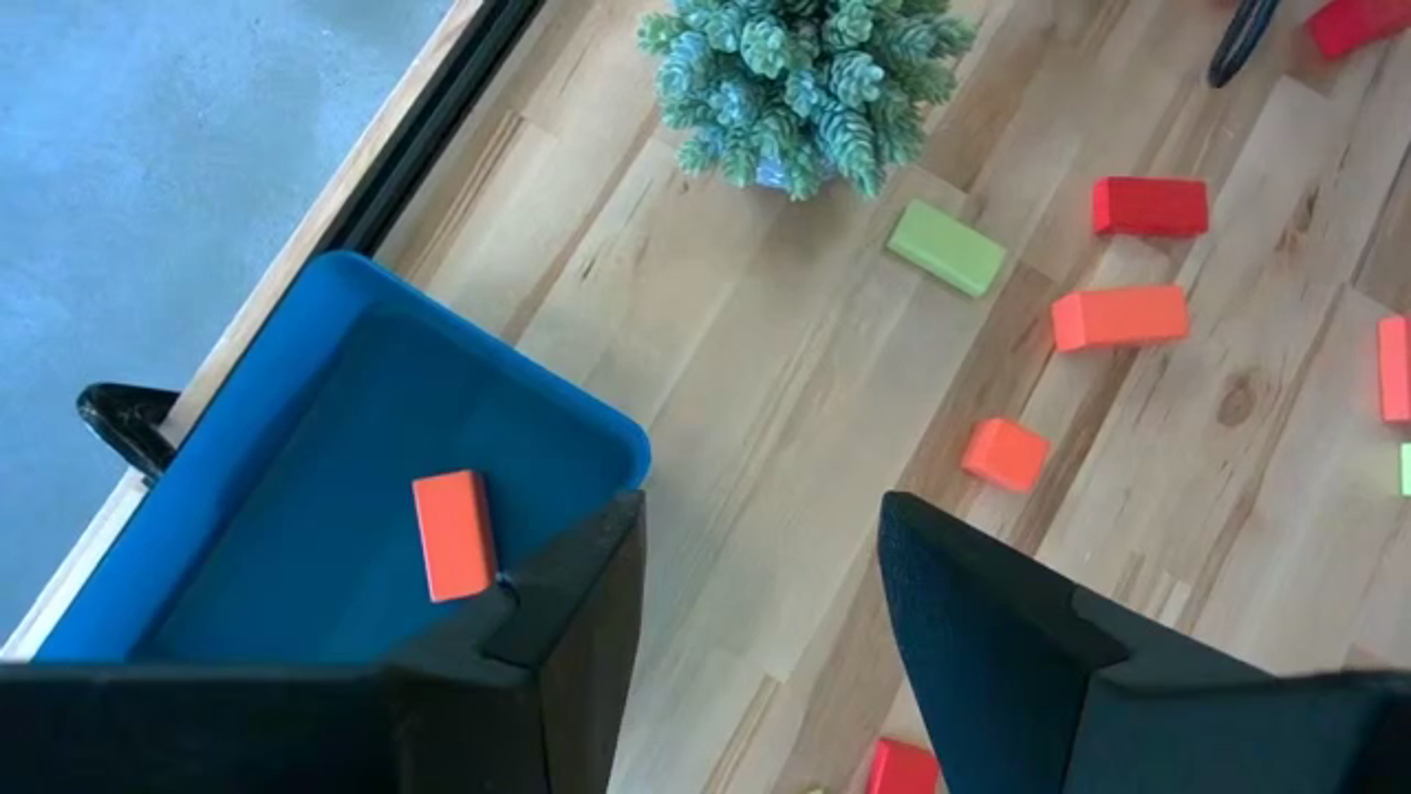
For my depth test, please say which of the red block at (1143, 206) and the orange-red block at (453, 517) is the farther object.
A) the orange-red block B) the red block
B
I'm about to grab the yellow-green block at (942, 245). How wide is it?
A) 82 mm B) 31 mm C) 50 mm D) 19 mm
B
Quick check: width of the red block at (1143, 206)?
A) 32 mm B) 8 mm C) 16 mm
A
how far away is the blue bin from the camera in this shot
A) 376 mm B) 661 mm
A
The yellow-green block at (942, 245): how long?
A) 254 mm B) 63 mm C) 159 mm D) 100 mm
B
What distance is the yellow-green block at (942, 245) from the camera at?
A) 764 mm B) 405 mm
B
